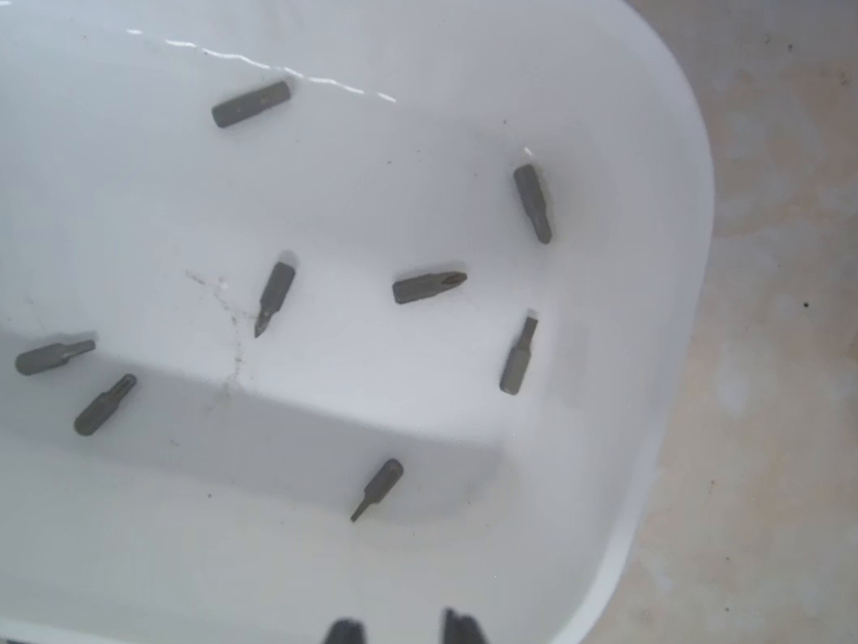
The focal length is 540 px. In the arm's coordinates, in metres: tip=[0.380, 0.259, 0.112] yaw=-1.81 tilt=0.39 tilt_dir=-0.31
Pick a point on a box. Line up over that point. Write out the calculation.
Box: at (680, 163)
Spot straight below the gripper: (400, 443)
Offset right in the picture ≈ 0.064 m
Offset up in the picture ≈ 0.080 m
Picture right, in the arm's axes = (cos(yaw), sin(yaw)) = (cos(-1.81), sin(-1.81)) = (-0.237, -0.972)
Picture up, in the arm's axes = (-sin(yaw), cos(yaw)) = (0.972, -0.237)
Move = offset right × picture right + offset up × picture up = 0.064 × (-0.237, -0.972) + 0.080 × (0.972, -0.237) = (0.063, -0.081) m
Target = tip + move = (0.380, 0.259) + (0.063, -0.081) = (0.443, 0.178) m
Length of the move = √(0.063² + (-0.081)²) = 0.103 m
Lined up already (within 0.02 m)? 0.103 ≥ 0.02, so no
